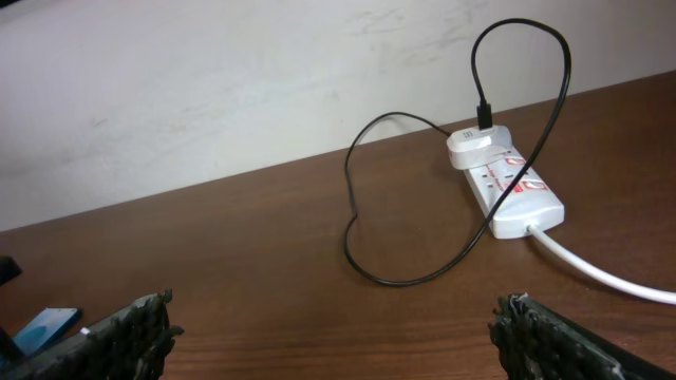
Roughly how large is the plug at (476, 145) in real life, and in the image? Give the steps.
Real span ≈ 6.8 cm
Edge pixels: (449, 152), (510, 138)
Span in the image = √((510 - 449)² + (152 - 138)²) = 63 px
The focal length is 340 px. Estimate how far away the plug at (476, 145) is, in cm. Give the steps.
Depth = focal length × real span / span in the image = 340 × 6.8 / 63 = 36.7 cm
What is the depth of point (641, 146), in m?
0.377
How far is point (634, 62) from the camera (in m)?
0.499
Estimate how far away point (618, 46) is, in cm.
49.2
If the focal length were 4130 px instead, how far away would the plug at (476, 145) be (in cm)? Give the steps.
Depth = focal length × real span / span in the image = 4130 × 6.8 / 63 = 445.8 cm
